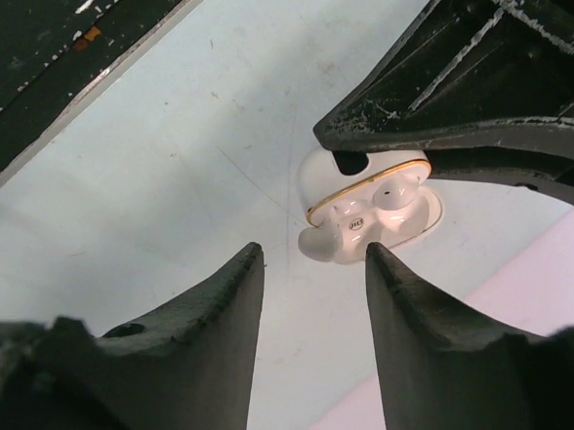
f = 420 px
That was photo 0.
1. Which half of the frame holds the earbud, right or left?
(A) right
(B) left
(A)
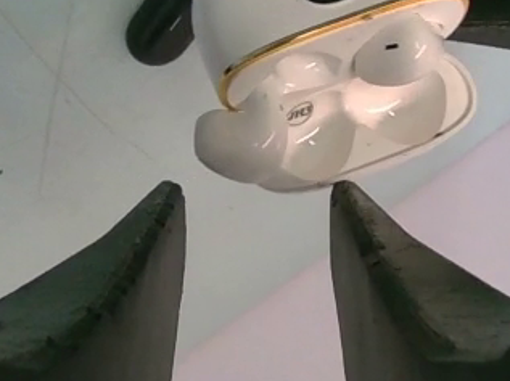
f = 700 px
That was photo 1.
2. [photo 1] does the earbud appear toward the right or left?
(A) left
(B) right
(B)
